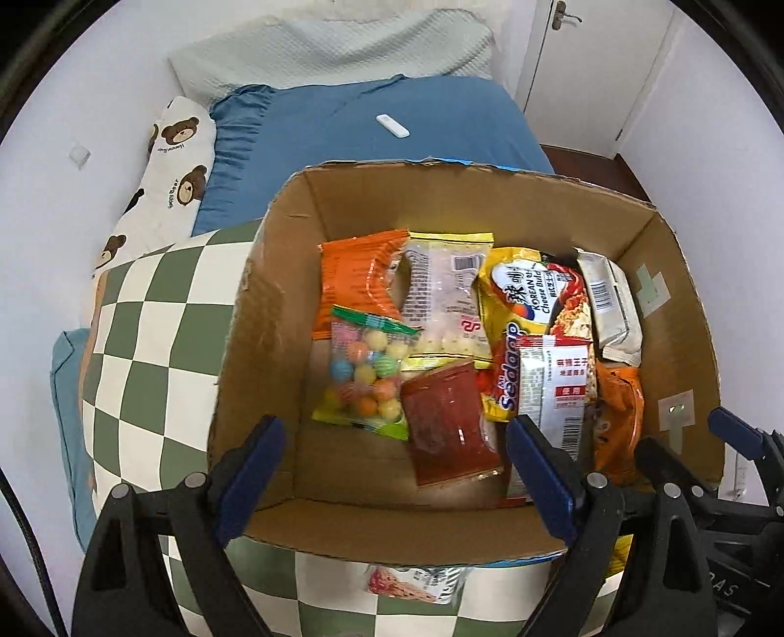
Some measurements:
Which horizontal direction in the frame leads the green-and-white checkered cloth located at (146, 314) to the candy-ball bag located at (364, 373)? Answer: right
What is the depth of the bear-print pillow located at (171, 167) relative to the candy-ball bag located at (364, 373), as seen from the camera: farther or closer? Answer: farther
Quick one: is the bear-print pillow located at (171, 167) farther from the lens than the green-and-white checkered cloth located at (146, 314), or closer? Answer: farther
Looking at this image, is the dark red pouch narrow enough for a gripper whose fingers open to 100 millimeters? Return a boolean. Answer: true
The bear-print pillow located at (171, 167): which way does the dark red pouch have to move to get there, right or left? Answer: left
To reach the dark red pouch, which is stationary, would the bear-print pillow located at (171, 167) move closer to the camera or farther from the camera? Answer: closer
Does the dark red pouch need to move down or up in the image so that it reaches the bear-print pillow located at (171, 167)? Answer: up
